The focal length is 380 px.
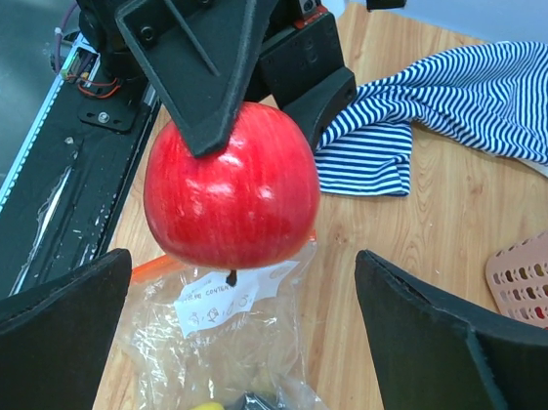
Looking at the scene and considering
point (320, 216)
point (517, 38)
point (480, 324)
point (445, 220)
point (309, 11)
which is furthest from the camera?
point (517, 38)

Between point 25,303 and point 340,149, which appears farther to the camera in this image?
point 340,149

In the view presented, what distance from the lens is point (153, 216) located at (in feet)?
0.483

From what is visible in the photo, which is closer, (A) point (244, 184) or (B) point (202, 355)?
(A) point (244, 184)

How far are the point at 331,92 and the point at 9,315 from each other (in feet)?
0.669

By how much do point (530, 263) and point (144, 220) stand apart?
0.445 m

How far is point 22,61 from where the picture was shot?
49.2cm

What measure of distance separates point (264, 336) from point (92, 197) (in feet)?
0.868

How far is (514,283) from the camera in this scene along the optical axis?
0.456 m

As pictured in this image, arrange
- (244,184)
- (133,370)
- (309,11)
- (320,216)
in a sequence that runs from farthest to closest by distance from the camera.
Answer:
1. (320,216)
2. (133,370)
3. (309,11)
4. (244,184)

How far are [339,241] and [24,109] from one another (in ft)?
1.435

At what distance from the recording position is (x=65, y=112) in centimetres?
47.8

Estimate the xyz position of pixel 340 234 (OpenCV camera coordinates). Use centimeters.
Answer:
(8.6, 3.9, 49.6)

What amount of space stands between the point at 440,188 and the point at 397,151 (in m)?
0.087

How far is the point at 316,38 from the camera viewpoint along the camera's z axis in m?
0.218

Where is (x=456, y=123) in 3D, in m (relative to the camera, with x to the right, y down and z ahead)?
(0.266, -0.119, 0.563)

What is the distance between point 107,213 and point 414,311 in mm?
426

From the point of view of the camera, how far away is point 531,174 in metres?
0.586

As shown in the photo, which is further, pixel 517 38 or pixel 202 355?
pixel 517 38

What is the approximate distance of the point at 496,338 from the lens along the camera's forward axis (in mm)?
68

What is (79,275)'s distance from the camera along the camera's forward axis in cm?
11.0

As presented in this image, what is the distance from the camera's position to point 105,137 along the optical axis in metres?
0.479

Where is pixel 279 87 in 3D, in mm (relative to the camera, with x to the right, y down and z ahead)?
(3, -70, 229)
